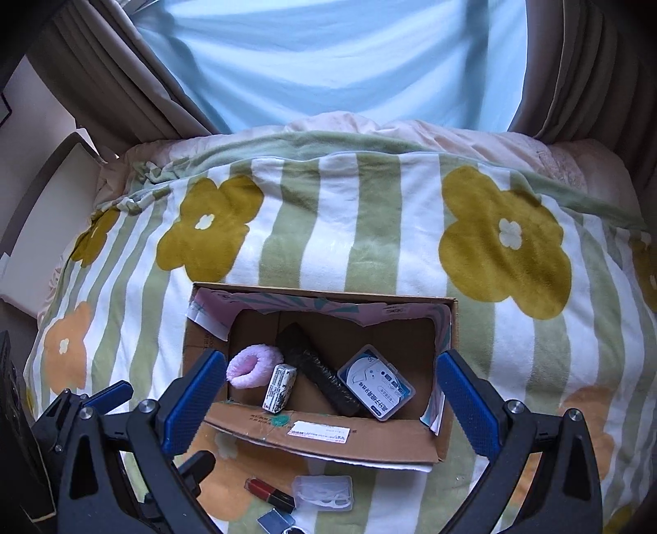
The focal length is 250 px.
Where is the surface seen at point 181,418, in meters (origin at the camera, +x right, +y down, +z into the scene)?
(-0.051, 0.047, 0.066)

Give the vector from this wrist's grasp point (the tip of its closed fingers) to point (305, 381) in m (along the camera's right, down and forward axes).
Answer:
(-0.030, 0.086, 0.158)

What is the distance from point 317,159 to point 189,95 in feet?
1.836

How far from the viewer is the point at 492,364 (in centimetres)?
23.7

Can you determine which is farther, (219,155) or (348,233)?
(219,155)

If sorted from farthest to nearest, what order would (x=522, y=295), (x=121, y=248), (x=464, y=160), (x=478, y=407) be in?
(x=121, y=248)
(x=464, y=160)
(x=522, y=295)
(x=478, y=407)

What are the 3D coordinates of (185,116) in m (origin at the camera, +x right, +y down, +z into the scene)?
(-0.429, -0.490, 0.540)

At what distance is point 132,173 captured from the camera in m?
0.581

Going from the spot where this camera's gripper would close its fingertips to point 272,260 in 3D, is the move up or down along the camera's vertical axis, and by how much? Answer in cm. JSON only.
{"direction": "up", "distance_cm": 6.4}

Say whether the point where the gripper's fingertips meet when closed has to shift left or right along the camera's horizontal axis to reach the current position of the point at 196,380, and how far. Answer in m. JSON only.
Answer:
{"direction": "left", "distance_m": 0.052}

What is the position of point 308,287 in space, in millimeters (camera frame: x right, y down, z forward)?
(-25, 9, 315)

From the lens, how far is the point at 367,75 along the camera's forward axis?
1.752ft

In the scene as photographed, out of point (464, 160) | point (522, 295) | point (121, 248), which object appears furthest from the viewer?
point (121, 248)

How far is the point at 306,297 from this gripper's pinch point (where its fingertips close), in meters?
0.112

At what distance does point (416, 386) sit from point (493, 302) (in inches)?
5.35

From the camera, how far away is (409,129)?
42.7 cm

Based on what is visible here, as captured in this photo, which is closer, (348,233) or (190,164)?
(348,233)

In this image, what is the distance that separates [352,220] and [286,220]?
4.20 inches

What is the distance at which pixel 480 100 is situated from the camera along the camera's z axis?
504 millimetres

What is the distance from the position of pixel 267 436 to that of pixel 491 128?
0.881m

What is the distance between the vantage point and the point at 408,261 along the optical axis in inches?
12.06

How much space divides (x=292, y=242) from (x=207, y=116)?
0.658m

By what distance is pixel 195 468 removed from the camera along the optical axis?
3.34 inches

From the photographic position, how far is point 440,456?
16.0cm

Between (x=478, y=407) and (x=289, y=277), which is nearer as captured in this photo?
(x=478, y=407)

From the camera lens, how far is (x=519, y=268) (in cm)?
26.5

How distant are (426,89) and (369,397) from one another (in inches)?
30.52
